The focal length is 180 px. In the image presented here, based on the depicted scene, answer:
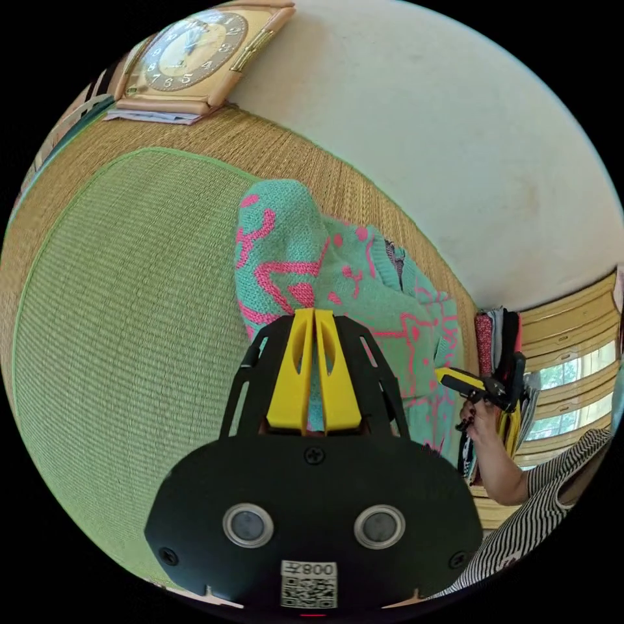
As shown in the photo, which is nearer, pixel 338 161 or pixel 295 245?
pixel 295 245

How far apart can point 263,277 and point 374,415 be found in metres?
0.12

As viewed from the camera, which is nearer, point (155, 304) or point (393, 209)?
point (155, 304)

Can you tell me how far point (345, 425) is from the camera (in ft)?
0.20

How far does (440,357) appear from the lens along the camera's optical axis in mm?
332

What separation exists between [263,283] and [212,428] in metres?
0.13

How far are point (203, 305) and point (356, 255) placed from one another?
212mm

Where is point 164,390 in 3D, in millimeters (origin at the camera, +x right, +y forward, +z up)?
(-125, 115, -60)

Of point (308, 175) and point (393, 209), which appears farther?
point (393, 209)

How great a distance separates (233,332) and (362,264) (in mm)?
198

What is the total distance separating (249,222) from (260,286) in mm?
63

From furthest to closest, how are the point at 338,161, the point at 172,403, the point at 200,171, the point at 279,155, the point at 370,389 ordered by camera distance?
the point at 338,161 → the point at 279,155 → the point at 200,171 → the point at 172,403 → the point at 370,389

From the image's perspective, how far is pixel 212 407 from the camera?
13.4 cm

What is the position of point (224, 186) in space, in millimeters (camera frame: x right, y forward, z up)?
(-112, 177, 166)

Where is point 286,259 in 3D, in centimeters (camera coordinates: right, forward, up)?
(-2.5, 15.6, 5.2)

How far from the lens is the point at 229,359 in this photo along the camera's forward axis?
15.1 centimetres

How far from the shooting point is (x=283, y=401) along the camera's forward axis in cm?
6.9

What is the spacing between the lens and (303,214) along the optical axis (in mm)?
158

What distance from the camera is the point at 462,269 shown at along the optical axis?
0.62 meters

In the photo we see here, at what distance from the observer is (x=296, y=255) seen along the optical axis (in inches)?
6.26

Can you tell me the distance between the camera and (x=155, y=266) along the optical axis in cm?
12.7

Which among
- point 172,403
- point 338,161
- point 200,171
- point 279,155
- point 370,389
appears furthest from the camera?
point 338,161

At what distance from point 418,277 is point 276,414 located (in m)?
0.39
